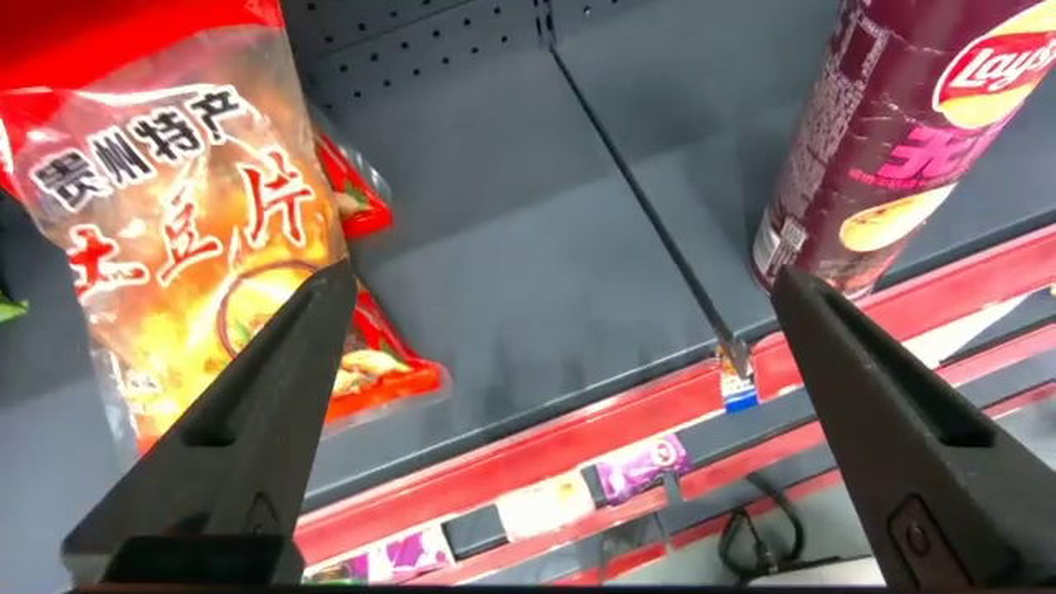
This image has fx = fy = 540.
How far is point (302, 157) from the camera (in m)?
0.275
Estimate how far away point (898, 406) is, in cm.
8.7
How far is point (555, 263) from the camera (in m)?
0.337
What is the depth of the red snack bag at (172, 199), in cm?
28.7
